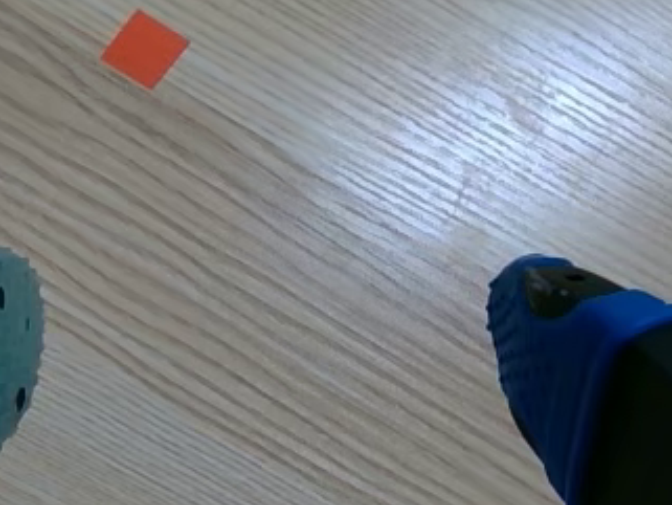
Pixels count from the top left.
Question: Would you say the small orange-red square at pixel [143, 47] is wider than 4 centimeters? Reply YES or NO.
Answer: NO.

